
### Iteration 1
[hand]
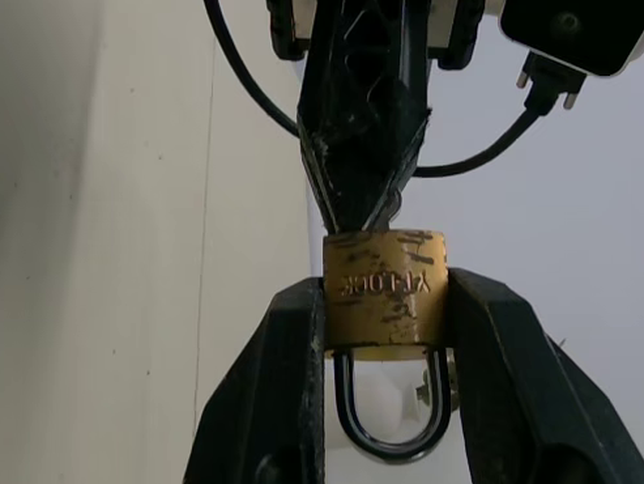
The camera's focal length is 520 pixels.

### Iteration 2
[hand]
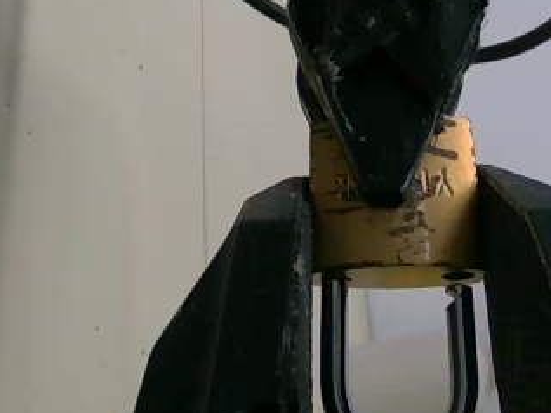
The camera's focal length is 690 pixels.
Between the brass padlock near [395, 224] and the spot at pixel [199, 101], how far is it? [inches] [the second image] 12.6 inches
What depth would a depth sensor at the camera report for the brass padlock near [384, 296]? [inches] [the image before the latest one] 3.6 inches

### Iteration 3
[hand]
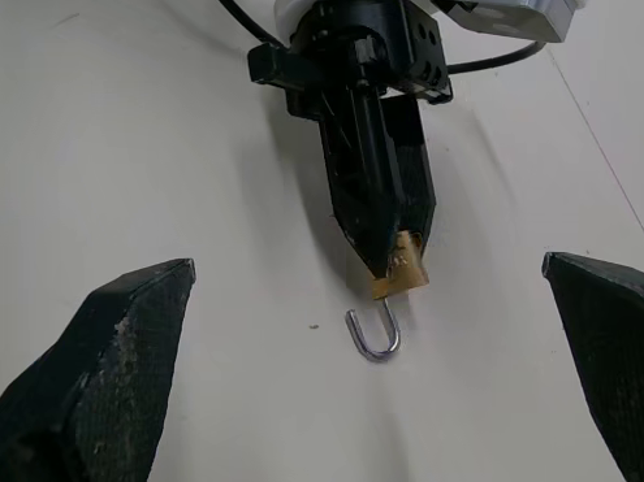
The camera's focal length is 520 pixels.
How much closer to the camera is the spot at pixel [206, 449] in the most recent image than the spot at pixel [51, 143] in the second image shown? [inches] 4.3 inches
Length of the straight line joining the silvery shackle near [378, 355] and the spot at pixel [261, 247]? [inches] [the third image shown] 2.5 inches
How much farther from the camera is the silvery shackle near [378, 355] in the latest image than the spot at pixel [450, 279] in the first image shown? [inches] 4.4 inches
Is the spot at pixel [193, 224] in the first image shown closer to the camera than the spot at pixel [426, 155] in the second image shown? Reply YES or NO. NO
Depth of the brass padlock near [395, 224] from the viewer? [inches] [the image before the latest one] 3.5 inches
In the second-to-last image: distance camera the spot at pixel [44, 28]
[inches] 11.1 inches
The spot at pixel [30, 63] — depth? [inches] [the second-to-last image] 10.6 inches
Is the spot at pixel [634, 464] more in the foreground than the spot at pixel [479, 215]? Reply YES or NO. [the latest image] YES
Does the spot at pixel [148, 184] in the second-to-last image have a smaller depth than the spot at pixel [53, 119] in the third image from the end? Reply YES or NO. NO
